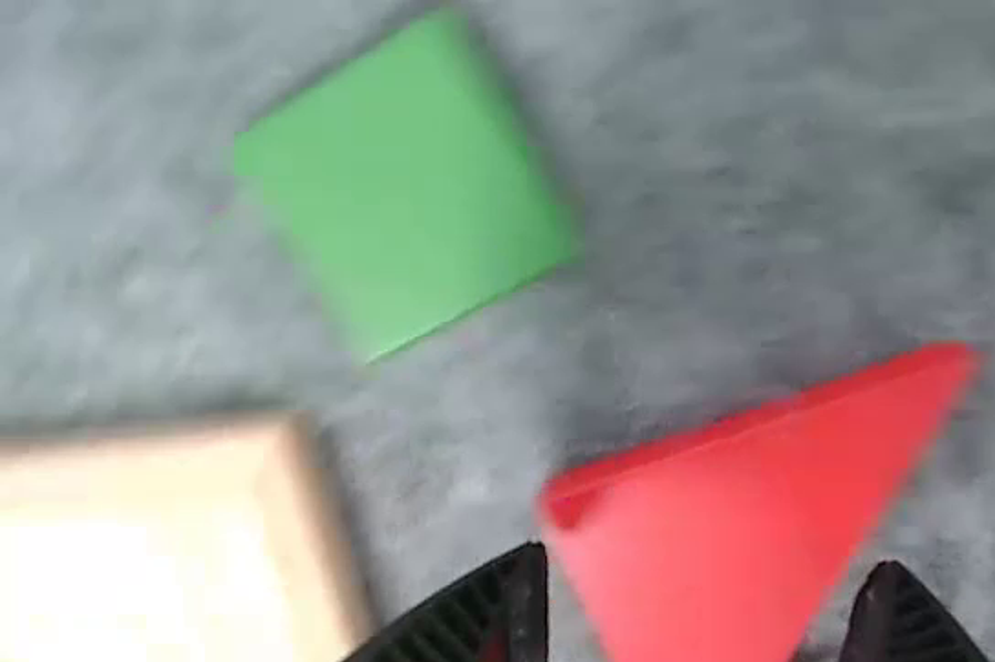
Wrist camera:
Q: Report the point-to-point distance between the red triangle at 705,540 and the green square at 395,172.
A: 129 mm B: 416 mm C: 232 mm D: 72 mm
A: D: 72 mm
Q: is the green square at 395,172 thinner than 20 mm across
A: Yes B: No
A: B: No
